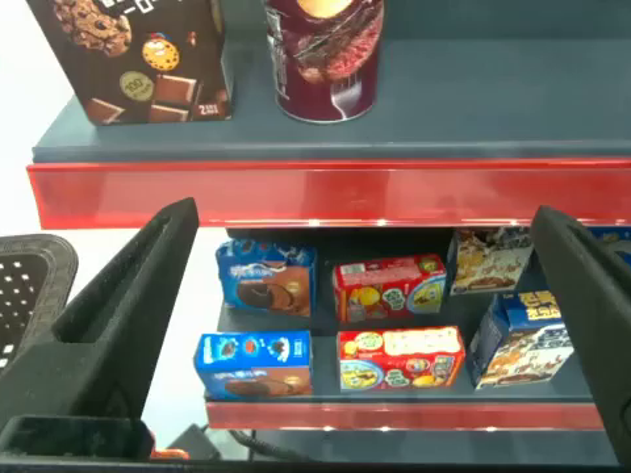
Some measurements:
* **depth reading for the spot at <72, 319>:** 8 cm
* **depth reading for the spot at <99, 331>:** 8 cm
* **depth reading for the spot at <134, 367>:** 9 cm
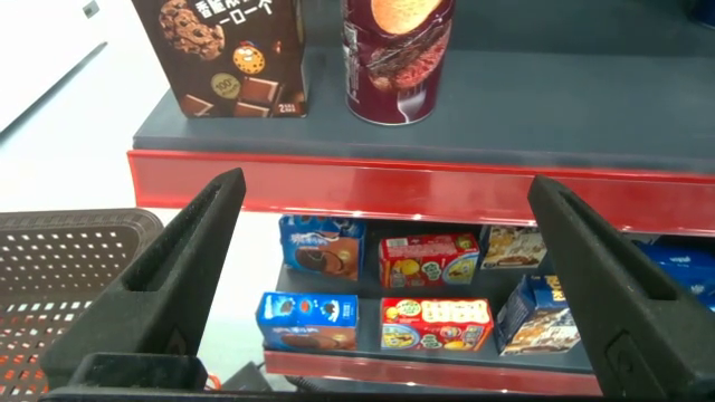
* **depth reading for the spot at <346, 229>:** 56 cm
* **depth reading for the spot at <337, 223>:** 56 cm
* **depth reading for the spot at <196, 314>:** 9 cm
